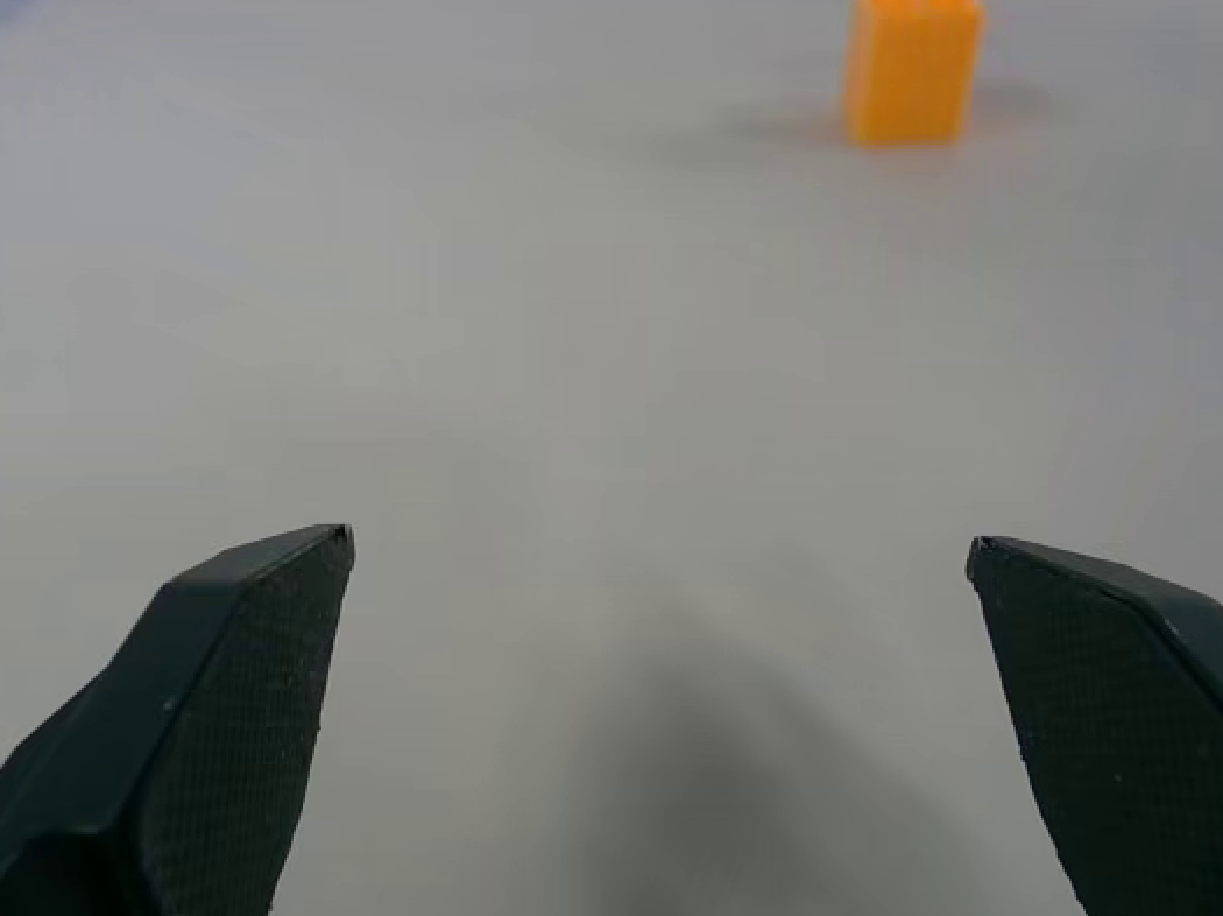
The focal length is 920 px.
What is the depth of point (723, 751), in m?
0.126
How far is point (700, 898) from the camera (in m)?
0.112
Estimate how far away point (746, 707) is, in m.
0.131
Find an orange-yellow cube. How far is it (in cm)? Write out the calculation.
Pixel: (914, 57)
Opposite edges: (846, 52), (974, 63)
Size in the image = sqrt((974 - 846)^2 + (63 - 52)^2) = 128 px
Actual size: about 3.7 cm
Distance from the camera = focal length * actual size / size in the image = 920 * 3.7 / 128 = 26.6 cm
